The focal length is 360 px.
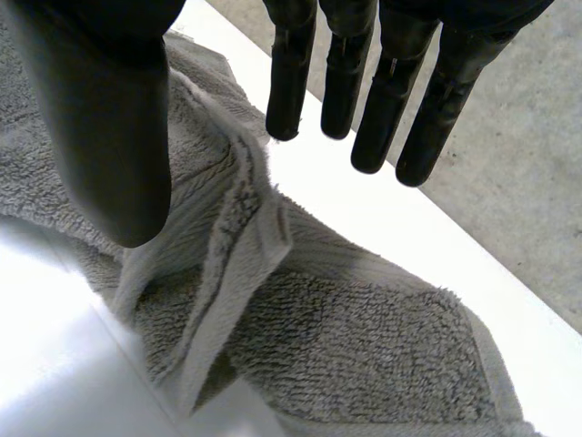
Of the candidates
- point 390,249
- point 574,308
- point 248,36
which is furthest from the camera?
point 248,36

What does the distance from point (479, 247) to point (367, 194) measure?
0.750 ft

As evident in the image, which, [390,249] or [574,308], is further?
[574,308]

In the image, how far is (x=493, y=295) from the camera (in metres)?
0.46

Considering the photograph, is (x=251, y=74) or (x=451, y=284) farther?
(x=251, y=74)

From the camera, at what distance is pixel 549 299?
1.770 ft

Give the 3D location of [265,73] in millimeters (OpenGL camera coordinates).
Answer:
(-39, 245, -617)

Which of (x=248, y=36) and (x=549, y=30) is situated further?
(x=248, y=36)

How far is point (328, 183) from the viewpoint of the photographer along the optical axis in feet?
1.47

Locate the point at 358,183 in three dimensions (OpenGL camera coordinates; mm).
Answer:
(97, 44, -489)

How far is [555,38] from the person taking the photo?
0.47 meters

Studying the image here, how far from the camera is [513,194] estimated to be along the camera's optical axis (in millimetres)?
536

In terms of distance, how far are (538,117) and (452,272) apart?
26.3 cm

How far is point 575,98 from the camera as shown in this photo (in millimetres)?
473

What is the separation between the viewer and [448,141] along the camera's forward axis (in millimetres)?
568

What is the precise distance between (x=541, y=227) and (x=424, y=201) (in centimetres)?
16.9

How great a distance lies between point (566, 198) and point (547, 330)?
0.614 feet

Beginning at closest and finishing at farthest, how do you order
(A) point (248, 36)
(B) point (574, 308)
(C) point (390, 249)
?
1. (C) point (390, 249)
2. (B) point (574, 308)
3. (A) point (248, 36)

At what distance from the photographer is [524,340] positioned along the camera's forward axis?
0.41 meters

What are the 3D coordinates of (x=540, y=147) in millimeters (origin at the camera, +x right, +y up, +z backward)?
(360, 97, -505)

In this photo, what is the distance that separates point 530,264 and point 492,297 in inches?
5.91

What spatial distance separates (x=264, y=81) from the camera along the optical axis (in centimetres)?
58.2

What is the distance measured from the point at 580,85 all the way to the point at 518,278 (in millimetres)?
285
